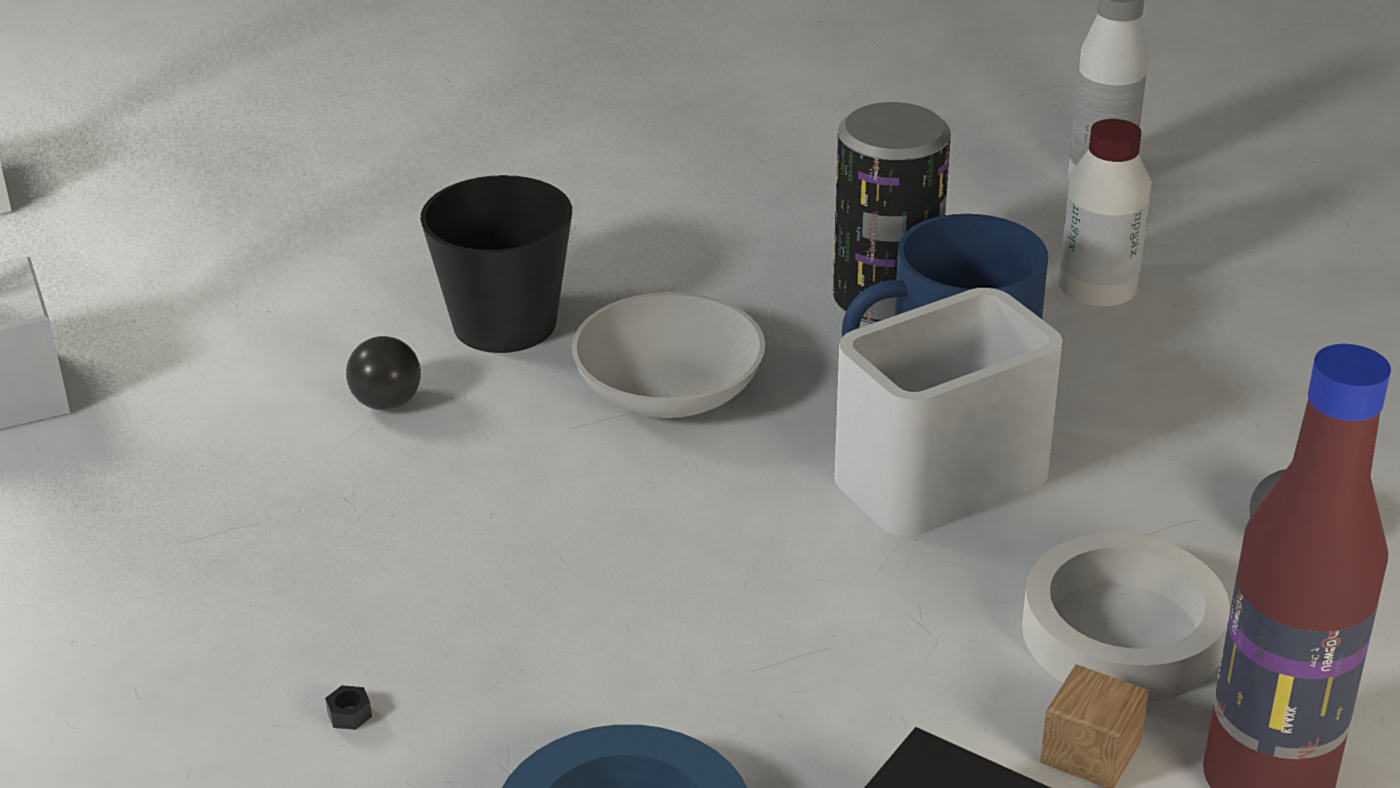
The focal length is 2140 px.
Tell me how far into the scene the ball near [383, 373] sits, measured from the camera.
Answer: Relative to the camera, the ball near [383, 373] sits at a depth of 4.0 ft.
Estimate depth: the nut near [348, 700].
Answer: Looking through the camera, the nut near [348, 700] is about 3.4 ft away.
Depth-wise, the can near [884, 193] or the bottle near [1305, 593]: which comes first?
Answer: Between the can near [884, 193] and the bottle near [1305, 593], the one more in the foreground is the bottle.
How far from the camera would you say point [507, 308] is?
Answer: Point [507, 308] lies at roughly 4.1 ft from the camera.
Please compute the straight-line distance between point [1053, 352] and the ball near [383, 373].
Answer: The straight-line distance between point [1053, 352] and the ball near [383, 373] is 1.2 ft.
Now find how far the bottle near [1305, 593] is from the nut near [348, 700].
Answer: The actual distance between the nut near [348, 700] and the bottle near [1305, 593] is close to 1.5 ft.
